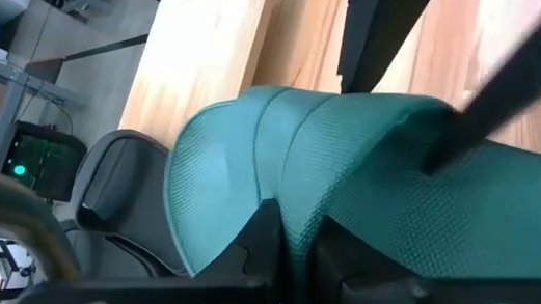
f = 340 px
<question>Which has the lower depth value, pixel <71, 19> or pixel <275, 94>? Reply in plain English.</question>
<answer>Between pixel <71, 19> and pixel <275, 94>, the one closer to the camera is pixel <275, 94>.</answer>
<question>Which has the lower depth value, pixel <383, 199> or pixel <445, 29>? Reply in plain English.</question>
<answer>Between pixel <383, 199> and pixel <445, 29>, the one closer to the camera is pixel <383, 199>.</answer>
<question>Which has the lower depth value, pixel <289, 275> or pixel <36, 19>? Reply in plain English.</question>
<answer>Between pixel <289, 275> and pixel <36, 19>, the one closer to the camera is pixel <289, 275>.</answer>
<question>Find the real distance, not the image one, between pixel <459, 125> and pixel <445, 29>. Reply in plain English.</question>
<answer>The segment joining pixel <459, 125> and pixel <445, 29> has a length of 18.1 cm.</answer>
<question>Range to pixel <459, 125>? Reply in plain English.</question>
<answer>Pixel <459, 125> sits 9.6 cm from the camera.</answer>
